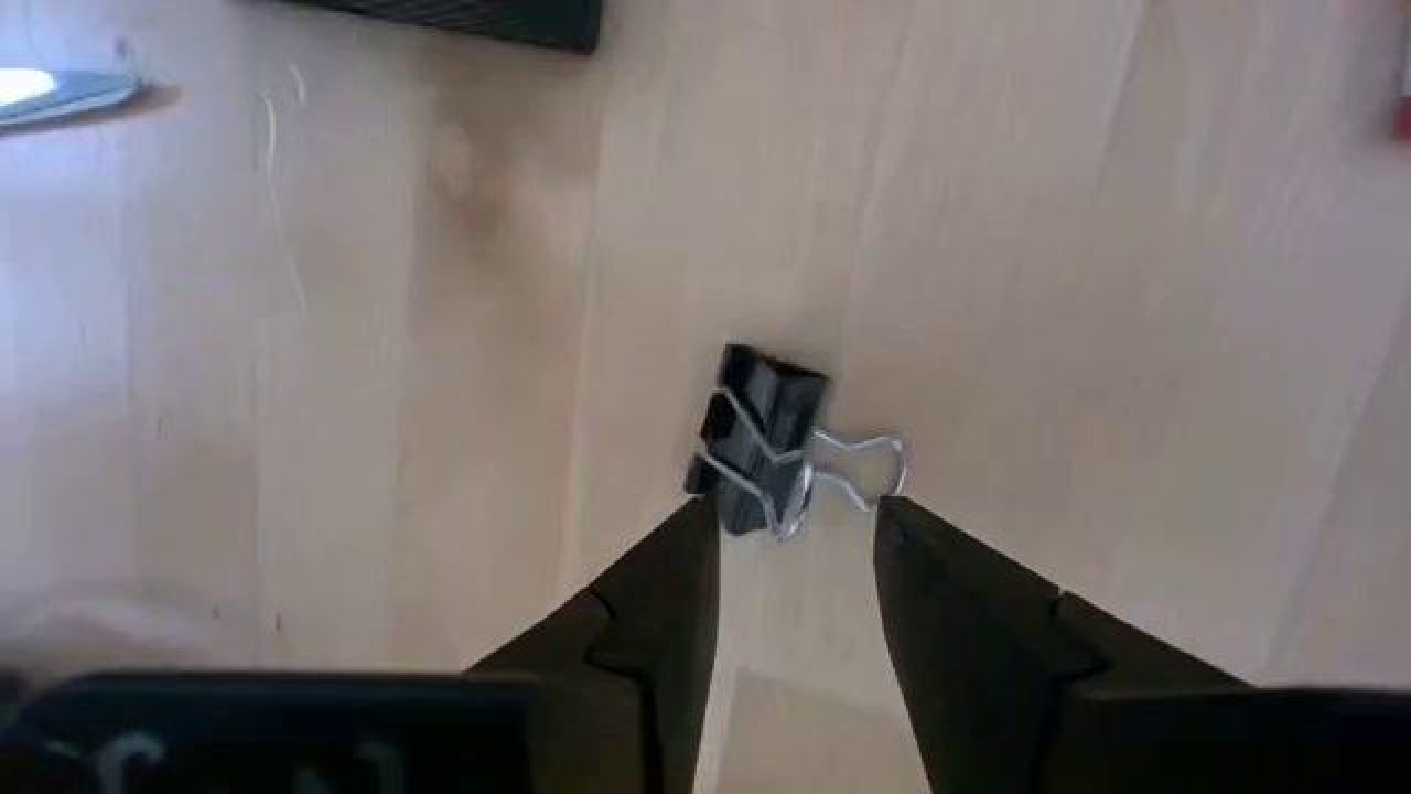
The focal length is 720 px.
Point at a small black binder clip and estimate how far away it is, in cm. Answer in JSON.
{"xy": [752, 466], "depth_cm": 14.5}
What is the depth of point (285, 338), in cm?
18.1
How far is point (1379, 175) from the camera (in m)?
0.11
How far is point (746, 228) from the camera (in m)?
0.14
